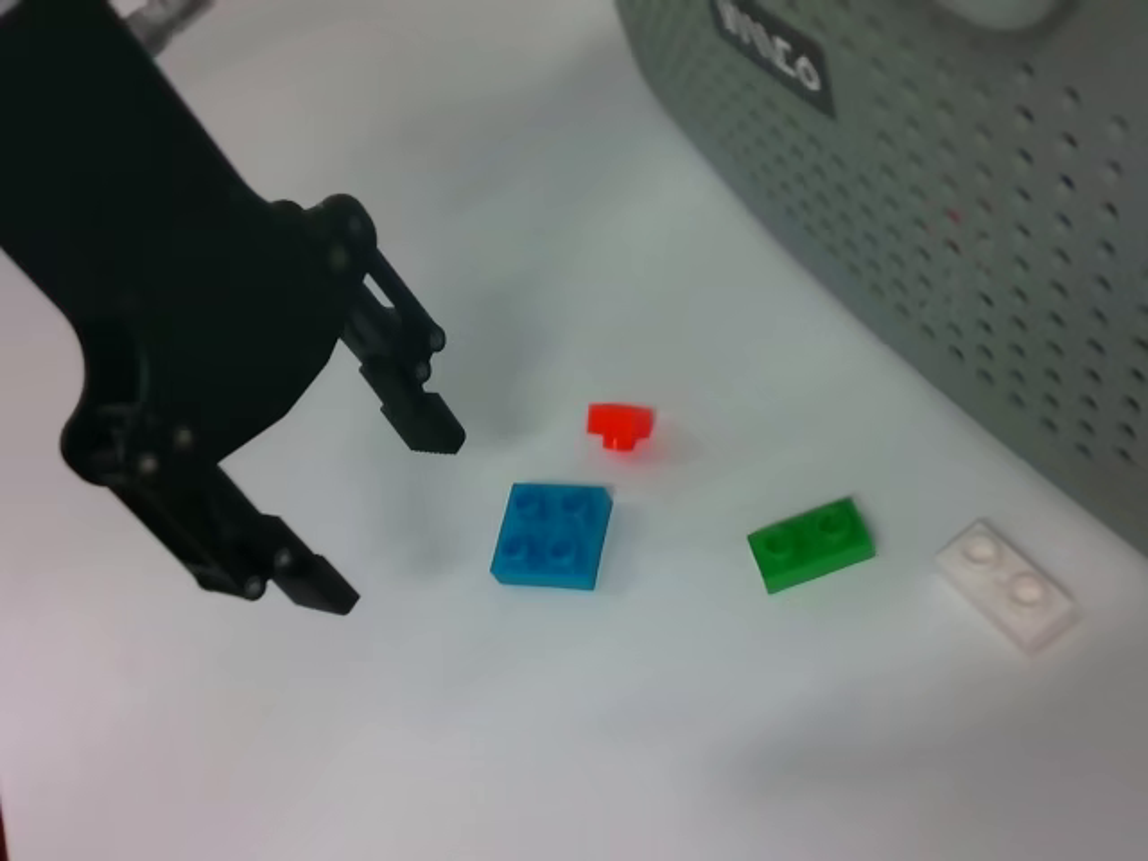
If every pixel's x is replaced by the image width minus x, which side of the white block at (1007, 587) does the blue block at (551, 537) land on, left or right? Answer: Right
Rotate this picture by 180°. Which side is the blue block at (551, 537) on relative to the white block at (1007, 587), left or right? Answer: Right
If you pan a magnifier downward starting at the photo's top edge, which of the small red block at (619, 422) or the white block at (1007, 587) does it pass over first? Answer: The small red block
